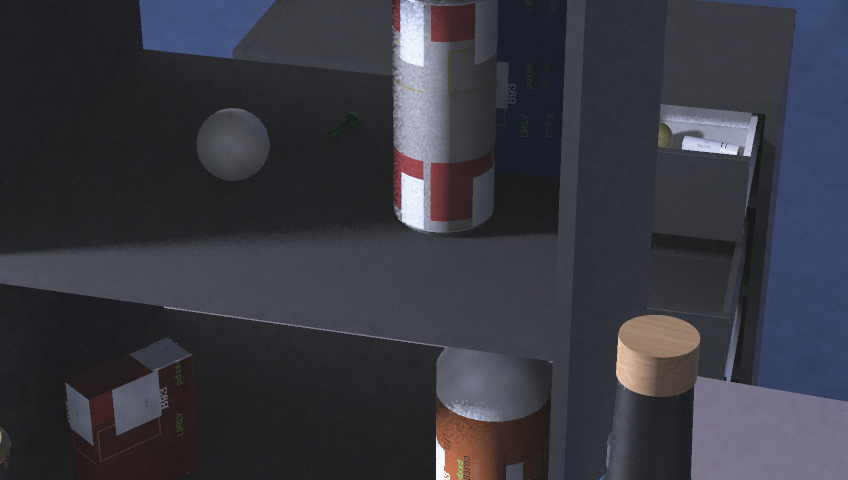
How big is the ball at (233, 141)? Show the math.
True span ≈ 3.9 cm
Endpoints: (233, 108), (233, 180)
Span in the image = 180 − 108 = 72 px
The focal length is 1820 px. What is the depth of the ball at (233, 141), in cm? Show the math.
Distance from the camera = focal length × true span ÷ span in the image = 1820 × 3.9 ÷ 72 = 98.6 cm
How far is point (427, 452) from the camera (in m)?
1.109
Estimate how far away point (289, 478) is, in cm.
108.5
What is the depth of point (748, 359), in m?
2.274
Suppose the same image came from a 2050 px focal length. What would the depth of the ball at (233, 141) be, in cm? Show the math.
Distance from the camera = focal length × true span ÷ span in the image = 2050 × 3.9 ÷ 72 = 111.0 cm
